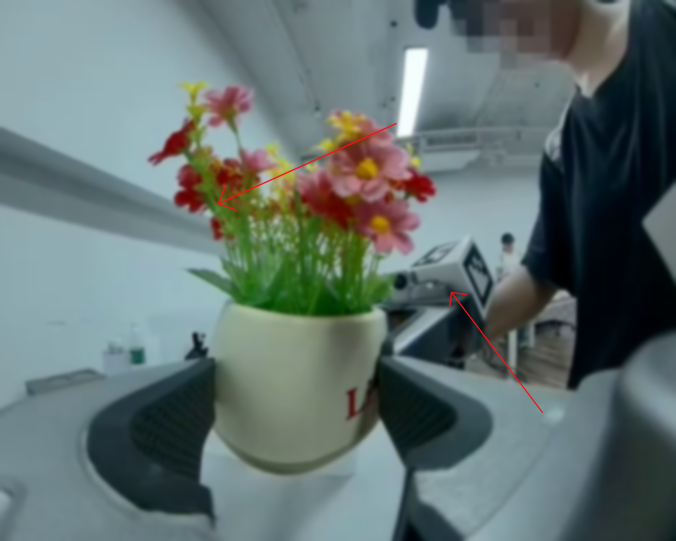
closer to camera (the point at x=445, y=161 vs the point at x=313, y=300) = point at x=313, y=300
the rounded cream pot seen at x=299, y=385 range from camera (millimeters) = 71
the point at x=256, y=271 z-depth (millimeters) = 86
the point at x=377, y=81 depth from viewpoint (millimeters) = 1928
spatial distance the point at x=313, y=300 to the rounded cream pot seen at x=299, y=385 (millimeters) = 33
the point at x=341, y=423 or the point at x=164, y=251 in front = point at x=341, y=423
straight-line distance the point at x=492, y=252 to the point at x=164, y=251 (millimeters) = 4158
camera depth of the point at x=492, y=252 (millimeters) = 3199
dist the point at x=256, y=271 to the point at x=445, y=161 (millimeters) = 3937
